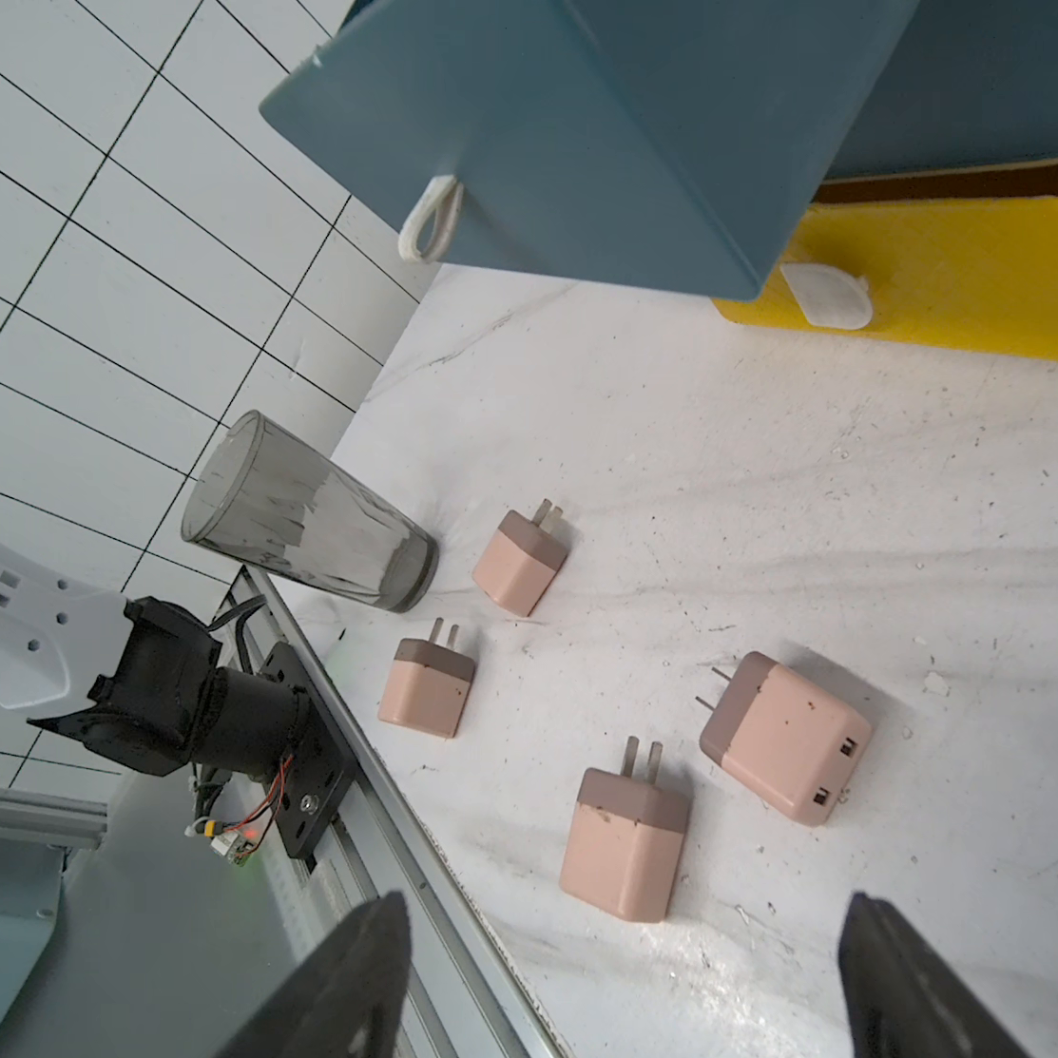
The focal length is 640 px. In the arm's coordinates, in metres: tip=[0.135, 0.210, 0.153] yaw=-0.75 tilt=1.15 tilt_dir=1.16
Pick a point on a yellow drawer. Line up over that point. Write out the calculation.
Yellow drawer: pixel (970, 266)
Going straight down, the gripper lands at: (911, 975)
Gap right in the picture ≈ 0.079 m
Gap up in the picture ≈ 0.188 m
Picture right, in the arm's axes = (cos(yaw), sin(yaw)) = (cos(-0.75), sin(-0.75)) = (0.732, -0.682)
Picture up, in the arm's axes = (-sin(yaw), cos(yaw)) = (0.682, 0.732)
Move = gap right × picture right + gap up × picture up = 0.079 × (0.732, -0.682) + 0.188 × (0.682, 0.732) = (0.186, 0.084) m
New position = tip + move = (0.135, 0.210) + (0.186, 0.084) = (0.321, 0.294) m
Length of the move = √(0.186² + 0.084²) = 0.204 m
Lined up already (within 0.02 m)? 0.204 ≥ 0.02, so no
